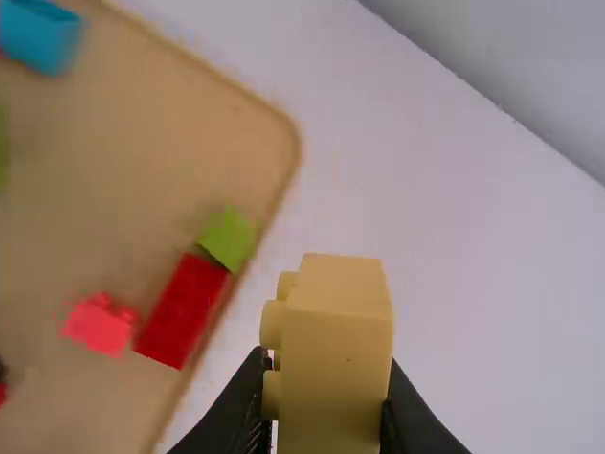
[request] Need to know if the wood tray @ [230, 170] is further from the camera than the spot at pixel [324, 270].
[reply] Yes.
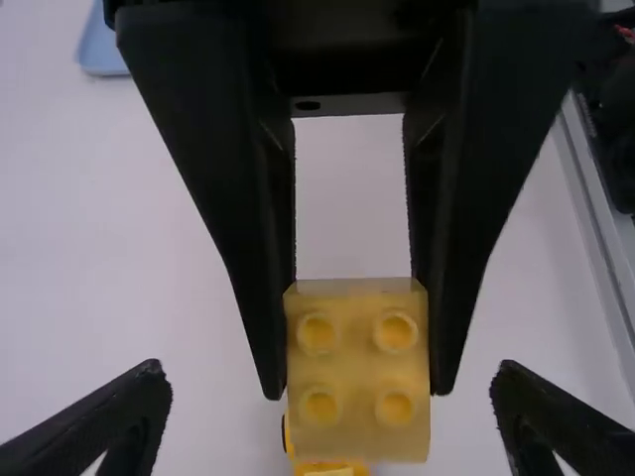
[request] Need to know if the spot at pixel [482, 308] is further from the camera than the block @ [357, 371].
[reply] Yes.
